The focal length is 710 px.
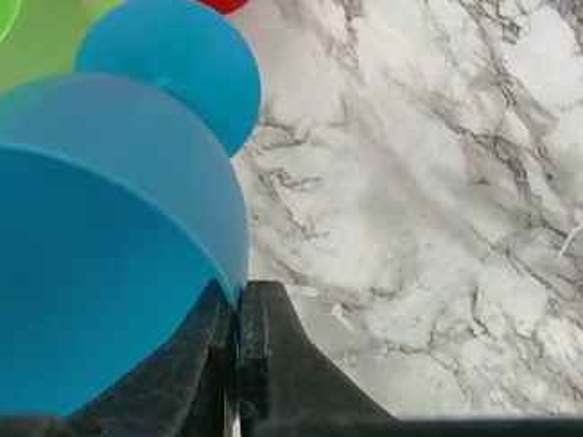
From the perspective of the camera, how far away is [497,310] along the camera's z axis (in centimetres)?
39.9

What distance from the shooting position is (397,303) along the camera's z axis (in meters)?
0.406

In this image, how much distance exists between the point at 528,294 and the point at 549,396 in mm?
58

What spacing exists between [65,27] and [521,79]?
245 millimetres

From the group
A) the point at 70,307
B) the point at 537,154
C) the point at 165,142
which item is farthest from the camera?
the point at 537,154

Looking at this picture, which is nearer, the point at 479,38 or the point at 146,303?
the point at 146,303

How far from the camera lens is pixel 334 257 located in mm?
410

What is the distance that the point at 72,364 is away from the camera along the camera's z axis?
17.6 cm

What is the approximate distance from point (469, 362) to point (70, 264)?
277 mm

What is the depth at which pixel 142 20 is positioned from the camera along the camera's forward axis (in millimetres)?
263

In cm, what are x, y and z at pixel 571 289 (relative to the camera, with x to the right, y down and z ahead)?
(15.5, 3.9, 39.4)

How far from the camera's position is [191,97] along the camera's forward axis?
0.895ft

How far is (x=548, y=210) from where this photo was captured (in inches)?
15.54

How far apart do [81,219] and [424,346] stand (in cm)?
26.5

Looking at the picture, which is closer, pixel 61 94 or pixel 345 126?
pixel 61 94

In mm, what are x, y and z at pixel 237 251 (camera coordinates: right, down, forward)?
(-11, 7, 141)

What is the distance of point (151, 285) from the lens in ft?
0.619
